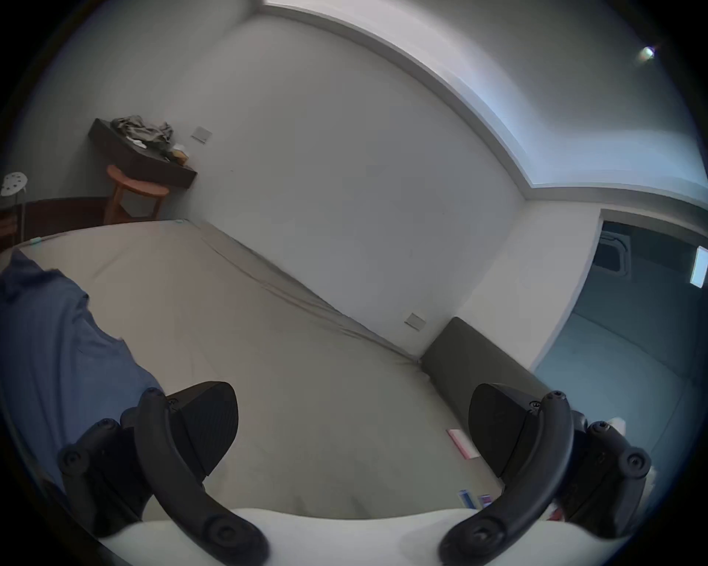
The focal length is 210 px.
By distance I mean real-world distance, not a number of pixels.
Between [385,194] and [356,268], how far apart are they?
0.55m

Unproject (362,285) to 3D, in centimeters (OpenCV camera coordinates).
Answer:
(5.4, 1.1, 146.8)

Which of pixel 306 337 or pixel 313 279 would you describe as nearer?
pixel 306 337

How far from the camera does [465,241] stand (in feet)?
4.82

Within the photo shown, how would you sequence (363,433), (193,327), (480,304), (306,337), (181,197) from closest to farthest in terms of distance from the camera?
(193,327), (363,433), (306,337), (181,197), (480,304)

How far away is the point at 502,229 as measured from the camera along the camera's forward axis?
58.18 inches

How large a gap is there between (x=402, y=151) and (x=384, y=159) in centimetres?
15.2

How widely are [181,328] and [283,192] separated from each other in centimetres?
109.1

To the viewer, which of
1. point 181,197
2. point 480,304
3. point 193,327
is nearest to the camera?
point 193,327

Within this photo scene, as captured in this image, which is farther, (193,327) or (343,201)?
(343,201)

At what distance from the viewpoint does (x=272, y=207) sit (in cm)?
125.5

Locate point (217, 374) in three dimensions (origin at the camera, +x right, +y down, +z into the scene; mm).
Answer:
(-325, 215, 397)

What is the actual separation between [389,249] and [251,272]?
0.90 metres

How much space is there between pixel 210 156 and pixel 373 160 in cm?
117.2

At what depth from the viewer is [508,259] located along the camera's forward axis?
4.974 feet

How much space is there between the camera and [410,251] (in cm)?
144.1

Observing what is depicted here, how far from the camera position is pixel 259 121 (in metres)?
1.06

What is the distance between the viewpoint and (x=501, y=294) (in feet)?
4.59

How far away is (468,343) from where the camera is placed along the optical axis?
1350 millimetres

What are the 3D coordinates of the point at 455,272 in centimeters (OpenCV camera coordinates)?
(79.6, -9.5, 152.6)

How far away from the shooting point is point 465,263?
1516mm

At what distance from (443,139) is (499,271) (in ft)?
3.87
